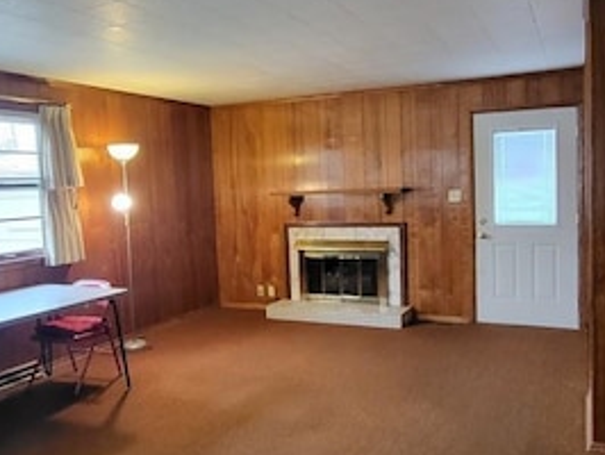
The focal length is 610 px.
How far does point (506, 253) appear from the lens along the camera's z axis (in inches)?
218

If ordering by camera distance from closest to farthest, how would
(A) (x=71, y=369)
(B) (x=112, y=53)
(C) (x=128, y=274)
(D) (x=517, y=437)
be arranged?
(D) (x=517, y=437), (B) (x=112, y=53), (A) (x=71, y=369), (C) (x=128, y=274)

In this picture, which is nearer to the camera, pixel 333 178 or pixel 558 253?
pixel 558 253

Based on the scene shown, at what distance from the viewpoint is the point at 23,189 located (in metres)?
4.86

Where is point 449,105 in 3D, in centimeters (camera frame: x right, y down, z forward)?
(141, -116, 573)

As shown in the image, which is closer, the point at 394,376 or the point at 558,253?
the point at 394,376

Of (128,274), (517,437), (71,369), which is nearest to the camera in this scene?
(517,437)

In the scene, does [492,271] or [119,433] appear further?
[492,271]

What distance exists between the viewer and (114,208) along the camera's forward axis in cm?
562

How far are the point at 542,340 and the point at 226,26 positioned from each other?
354cm

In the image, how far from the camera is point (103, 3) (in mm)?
3005

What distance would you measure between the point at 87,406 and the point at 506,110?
4202mm

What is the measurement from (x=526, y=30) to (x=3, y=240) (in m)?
4.04

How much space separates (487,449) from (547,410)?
2.21 feet

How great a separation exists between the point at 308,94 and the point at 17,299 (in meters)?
3.39

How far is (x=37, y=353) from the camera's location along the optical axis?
485 centimetres

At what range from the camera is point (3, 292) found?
4.57 meters

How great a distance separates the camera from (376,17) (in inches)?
135

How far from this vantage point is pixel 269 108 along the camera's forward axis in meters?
6.64

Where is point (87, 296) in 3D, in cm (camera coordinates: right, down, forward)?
(-142, 46, 412)

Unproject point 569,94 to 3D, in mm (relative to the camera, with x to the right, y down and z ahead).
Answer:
(2351, -1169, 5222)

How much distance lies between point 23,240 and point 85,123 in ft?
3.80

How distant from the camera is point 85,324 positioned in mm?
4349
